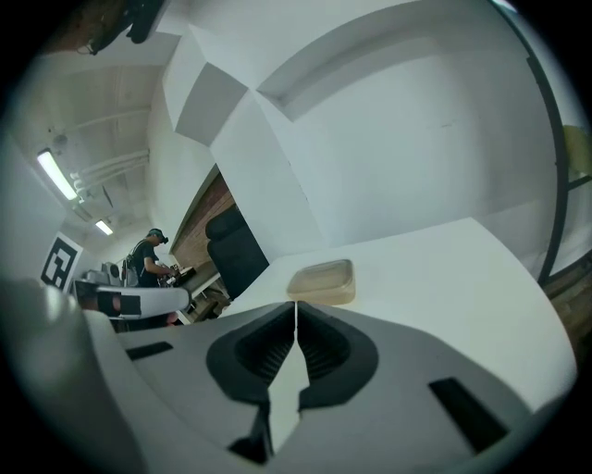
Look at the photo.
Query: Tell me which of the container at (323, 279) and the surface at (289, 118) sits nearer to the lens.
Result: the container at (323, 279)
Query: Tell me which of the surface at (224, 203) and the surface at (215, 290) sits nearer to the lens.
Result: the surface at (224, 203)
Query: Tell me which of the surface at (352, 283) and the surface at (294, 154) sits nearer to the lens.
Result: the surface at (352, 283)
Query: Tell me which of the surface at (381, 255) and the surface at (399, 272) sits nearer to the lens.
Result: the surface at (399, 272)
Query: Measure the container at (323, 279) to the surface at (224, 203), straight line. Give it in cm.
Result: around 109.3 centimetres
